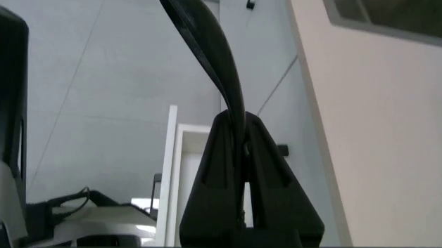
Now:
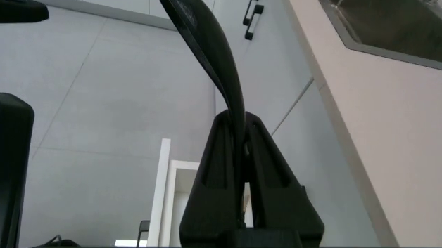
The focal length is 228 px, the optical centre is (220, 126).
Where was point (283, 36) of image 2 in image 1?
[279, 9]
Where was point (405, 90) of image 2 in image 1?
[377, 65]
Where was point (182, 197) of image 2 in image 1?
[189, 156]
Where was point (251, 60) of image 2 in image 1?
[252, 29]
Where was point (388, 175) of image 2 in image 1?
[341, 137]
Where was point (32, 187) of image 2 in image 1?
[58, 148]
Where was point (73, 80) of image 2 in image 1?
[83, 49]
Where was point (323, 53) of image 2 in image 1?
[308, 31]
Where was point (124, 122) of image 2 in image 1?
[134, 90]
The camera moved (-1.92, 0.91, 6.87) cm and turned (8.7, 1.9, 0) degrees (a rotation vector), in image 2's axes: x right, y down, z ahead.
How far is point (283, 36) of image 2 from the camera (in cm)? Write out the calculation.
In image 1: (279, 9)
Lens distortion: small
Corrected for the turn = (279, 9) rotated by (-8.7, -1.9, 0) degrees = (268, 51)
Disparity in x = 268 - 283 = -15 px
Pixels from centre = 268 - 220 = 48 px
Depth = (focal length * move right - pixels from centre * move ahead) / disparity = (228 * (-1.92) - 48 * 6.87) / (-15) = (-437.76 - 329.76) / (-15) = -767.52 / (-15) = 51.2 cm
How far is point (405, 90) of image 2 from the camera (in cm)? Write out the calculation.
In image 1: (377, 65)
Lens distortion: small
Corrected for the turn = (377, 65) rotated by (-8.7, -1.9, 0) degrees = (362, 102)
Disparity in x = 362 - 405 = -43 px
Pixels from centre = 362 - 220 = 142 px
Depth = (focal length * move right - pixels from centre * move ahead) / disparity = (228 * (-1.92) - 142 * 6.87) / (-43) = (-437.76 - 975.54) / (-43) = -1413.3 / (-43) = 32.9 cm
